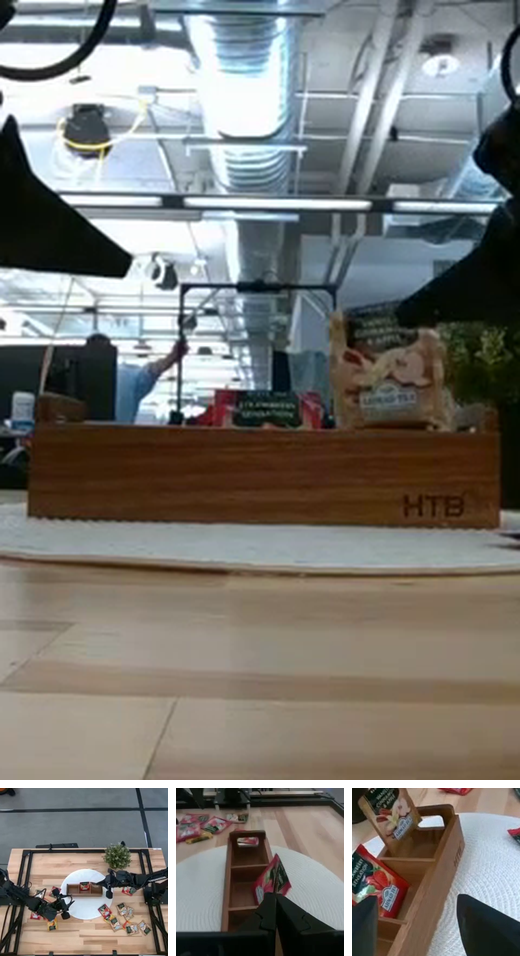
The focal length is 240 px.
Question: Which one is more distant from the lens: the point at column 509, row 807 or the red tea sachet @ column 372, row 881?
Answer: point at column 509, row 807

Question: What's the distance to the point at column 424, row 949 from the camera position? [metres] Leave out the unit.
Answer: 0.225

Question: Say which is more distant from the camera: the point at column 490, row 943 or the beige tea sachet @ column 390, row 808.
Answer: beige tea sachet @ column 390, row 808

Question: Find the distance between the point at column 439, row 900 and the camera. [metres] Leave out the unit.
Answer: 0.251

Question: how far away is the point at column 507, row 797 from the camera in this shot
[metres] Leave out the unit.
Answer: 0.398

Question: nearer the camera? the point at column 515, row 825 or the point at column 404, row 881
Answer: point at column 404, row 881

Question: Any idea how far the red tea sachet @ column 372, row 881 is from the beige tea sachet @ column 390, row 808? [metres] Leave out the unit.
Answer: 0.082

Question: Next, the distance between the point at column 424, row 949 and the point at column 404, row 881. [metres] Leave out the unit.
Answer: 0.083

